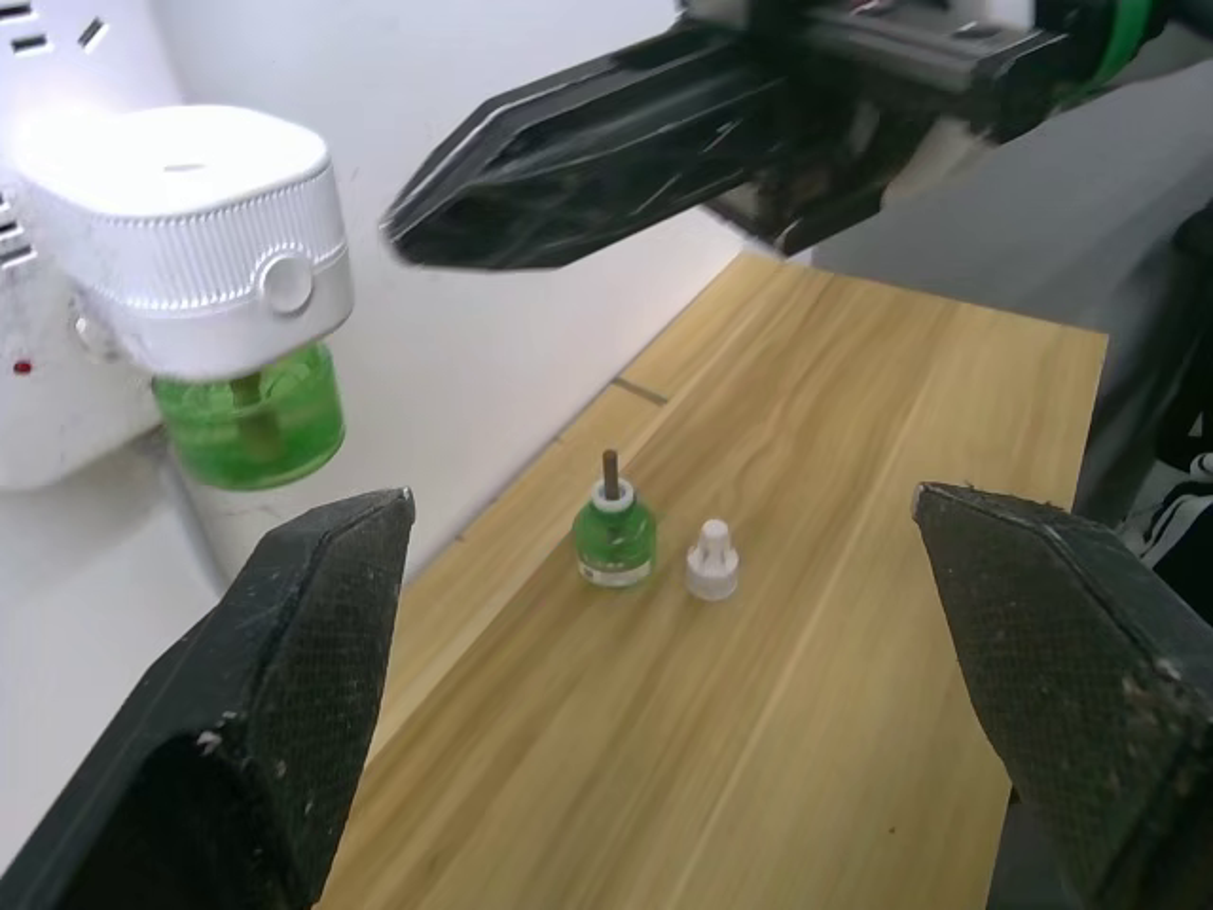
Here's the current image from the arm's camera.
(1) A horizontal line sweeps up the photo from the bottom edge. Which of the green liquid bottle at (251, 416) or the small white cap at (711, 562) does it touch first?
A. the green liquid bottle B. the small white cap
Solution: B.
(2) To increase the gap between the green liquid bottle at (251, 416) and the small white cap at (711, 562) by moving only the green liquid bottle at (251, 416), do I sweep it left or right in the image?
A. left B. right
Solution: A.
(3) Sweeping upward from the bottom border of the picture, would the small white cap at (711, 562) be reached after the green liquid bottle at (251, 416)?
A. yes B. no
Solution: B.
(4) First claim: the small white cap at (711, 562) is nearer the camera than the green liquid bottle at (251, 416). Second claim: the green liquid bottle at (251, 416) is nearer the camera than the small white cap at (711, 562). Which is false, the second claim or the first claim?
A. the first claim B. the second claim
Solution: A.
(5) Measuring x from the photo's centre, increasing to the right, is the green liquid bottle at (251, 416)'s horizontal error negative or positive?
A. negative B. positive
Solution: A.
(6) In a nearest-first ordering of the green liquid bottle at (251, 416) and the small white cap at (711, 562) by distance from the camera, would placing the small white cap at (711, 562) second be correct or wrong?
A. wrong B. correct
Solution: B.
